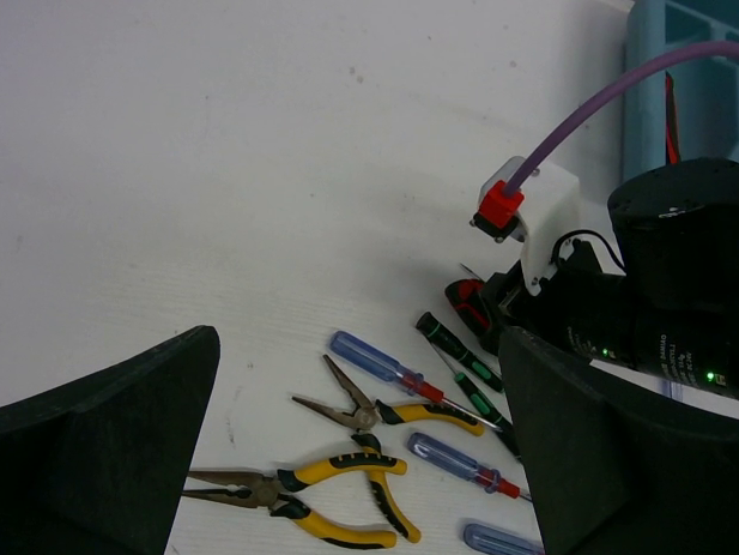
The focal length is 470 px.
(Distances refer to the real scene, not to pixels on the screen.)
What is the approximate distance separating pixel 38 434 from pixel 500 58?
1.761ft

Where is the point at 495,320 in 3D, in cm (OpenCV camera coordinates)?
(8.9, 3.0, 32.8)

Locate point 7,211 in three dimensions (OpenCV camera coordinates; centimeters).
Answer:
(-26.3, -4.8, 34.0)

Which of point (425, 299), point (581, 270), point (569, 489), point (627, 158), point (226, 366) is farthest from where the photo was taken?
point (627, 158)

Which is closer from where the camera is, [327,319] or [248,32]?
[327,319]

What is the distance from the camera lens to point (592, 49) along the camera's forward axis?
1.780ft

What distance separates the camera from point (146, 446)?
0.104 metres

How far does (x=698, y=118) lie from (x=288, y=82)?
1.492 ft

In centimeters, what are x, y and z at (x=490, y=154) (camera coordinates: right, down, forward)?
(12.1, -12.3, 46.7)

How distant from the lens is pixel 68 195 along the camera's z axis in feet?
1.159

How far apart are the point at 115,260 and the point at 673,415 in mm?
368

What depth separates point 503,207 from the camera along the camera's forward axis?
270mm

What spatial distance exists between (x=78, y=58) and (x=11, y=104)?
0.208 ft

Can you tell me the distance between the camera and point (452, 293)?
40.8cm

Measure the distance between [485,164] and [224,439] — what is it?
13.43 inches

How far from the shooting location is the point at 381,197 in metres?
0.423

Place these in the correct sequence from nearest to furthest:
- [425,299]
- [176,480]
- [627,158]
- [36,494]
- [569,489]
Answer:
[36,494]
[569,489]
[176,480]
[425,299]
[627,158]

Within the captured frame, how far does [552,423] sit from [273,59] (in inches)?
16.44

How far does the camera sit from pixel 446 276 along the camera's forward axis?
422mm

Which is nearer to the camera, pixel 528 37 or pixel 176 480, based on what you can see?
pixel 176 480

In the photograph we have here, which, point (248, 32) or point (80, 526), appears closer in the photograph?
point (80, 526)

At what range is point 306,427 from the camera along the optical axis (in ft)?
1.177

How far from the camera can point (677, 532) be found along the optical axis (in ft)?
0.211
